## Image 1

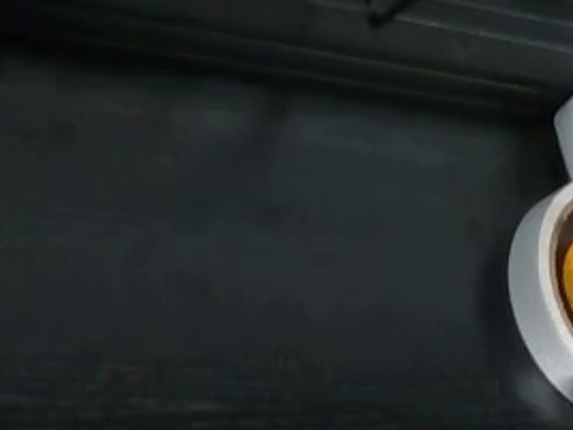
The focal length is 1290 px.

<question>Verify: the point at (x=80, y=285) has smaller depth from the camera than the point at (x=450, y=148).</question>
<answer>Yes.</answer>
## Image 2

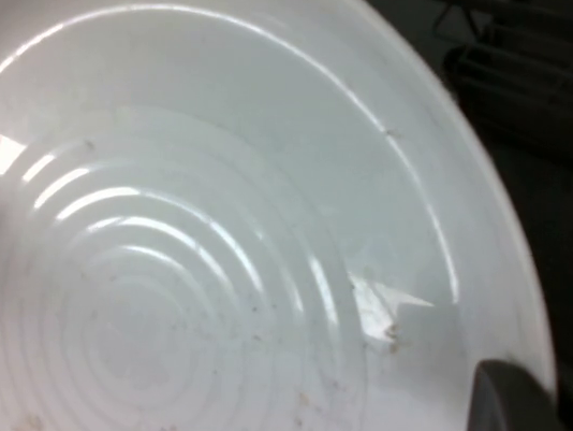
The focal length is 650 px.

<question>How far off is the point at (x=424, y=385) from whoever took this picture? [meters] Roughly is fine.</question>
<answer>About 0.14 m.</answer>
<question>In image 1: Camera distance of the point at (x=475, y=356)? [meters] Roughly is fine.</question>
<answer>About 0.47 m.</answer>
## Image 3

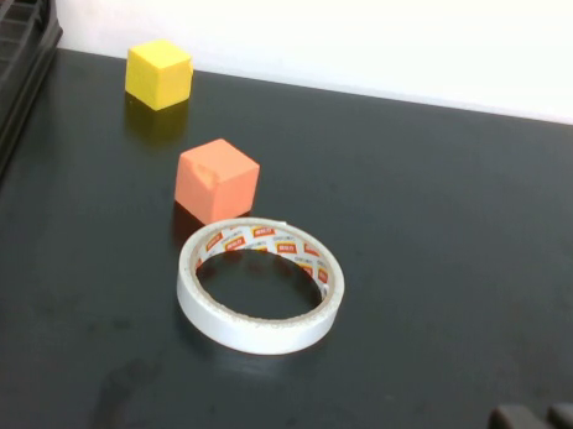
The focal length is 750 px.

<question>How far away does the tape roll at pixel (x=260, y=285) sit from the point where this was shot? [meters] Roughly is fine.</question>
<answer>About 0.45 m.</answer>
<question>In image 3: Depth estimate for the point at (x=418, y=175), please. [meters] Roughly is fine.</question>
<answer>About 0.59 m.</answer>
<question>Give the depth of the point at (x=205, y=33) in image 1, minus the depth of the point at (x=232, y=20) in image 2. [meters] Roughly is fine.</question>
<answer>0.30 m.</answer>
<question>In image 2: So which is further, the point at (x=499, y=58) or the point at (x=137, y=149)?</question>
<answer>The point at (x=499, y=58).</answer>
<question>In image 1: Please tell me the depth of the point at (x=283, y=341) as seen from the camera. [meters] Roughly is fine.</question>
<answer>About 0.44 m.</answer>
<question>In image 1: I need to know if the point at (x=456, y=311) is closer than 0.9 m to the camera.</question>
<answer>Yes.</answer>
